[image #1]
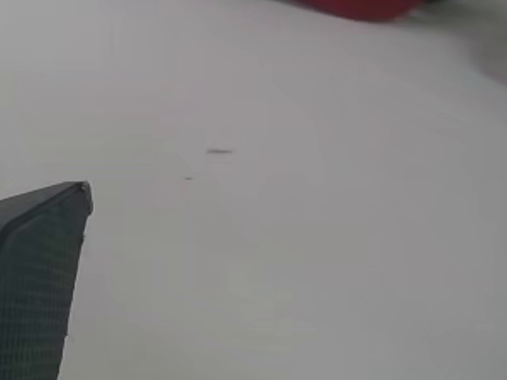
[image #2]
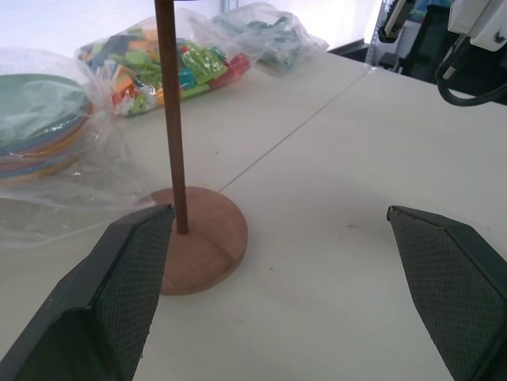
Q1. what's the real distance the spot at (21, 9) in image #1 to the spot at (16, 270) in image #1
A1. 0.327m

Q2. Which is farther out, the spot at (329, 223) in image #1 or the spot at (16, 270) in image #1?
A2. The spot at (329, 223) in image #1

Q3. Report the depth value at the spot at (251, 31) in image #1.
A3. 0.402m

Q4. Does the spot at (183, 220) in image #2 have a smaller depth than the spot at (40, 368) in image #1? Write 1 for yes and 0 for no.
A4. 0

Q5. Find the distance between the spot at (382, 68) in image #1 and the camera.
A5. 0.405m

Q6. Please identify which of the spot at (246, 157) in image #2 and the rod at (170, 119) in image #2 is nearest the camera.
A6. The rod at (170, 119) in image #2

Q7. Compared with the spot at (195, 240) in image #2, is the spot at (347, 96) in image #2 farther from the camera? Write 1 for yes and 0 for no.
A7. 1

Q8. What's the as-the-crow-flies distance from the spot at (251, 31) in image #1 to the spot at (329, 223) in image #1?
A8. 0.150m

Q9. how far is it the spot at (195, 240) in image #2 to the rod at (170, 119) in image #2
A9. 0.126m

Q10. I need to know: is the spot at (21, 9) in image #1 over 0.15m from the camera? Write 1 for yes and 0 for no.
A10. 1

